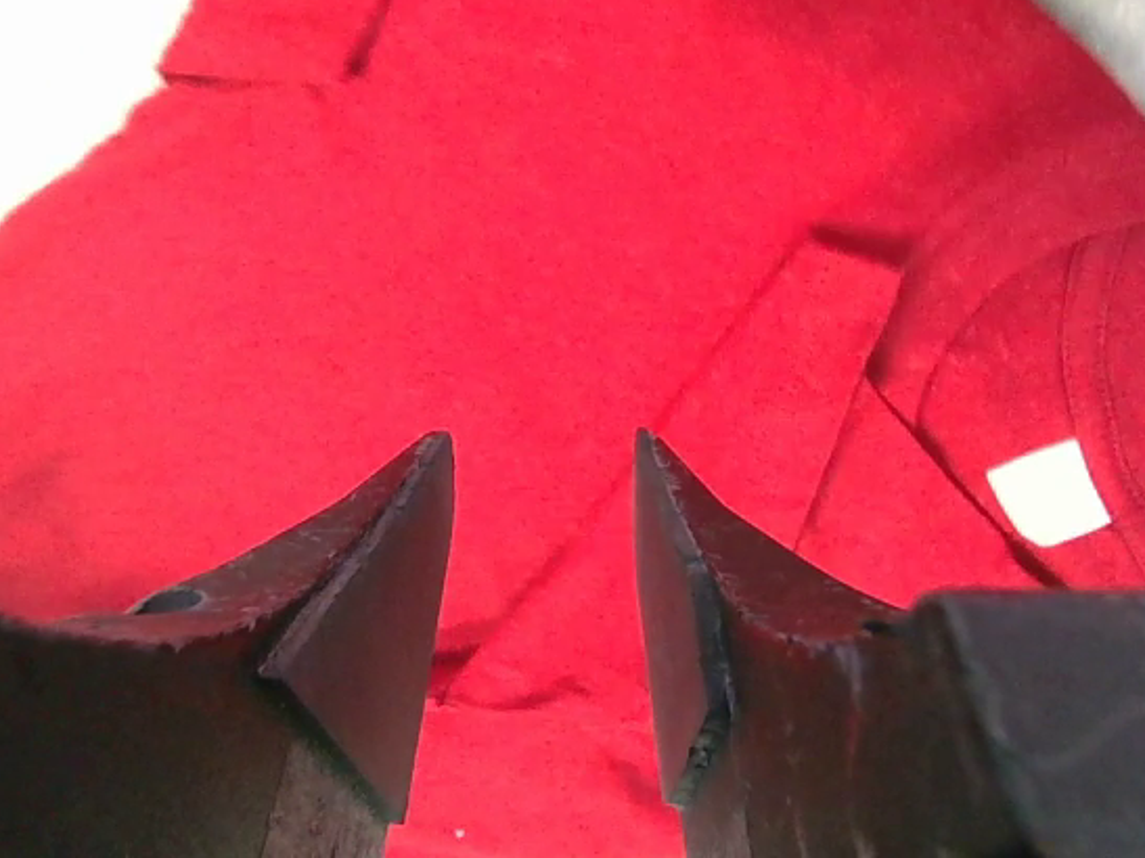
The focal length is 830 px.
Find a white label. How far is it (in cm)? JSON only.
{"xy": [1051, 503], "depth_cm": 23.4}
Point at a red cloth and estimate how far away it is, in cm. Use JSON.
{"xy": [693, 166], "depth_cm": 24.8}
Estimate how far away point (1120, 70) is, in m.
0.203
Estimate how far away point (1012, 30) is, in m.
0.207
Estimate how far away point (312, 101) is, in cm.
29.1
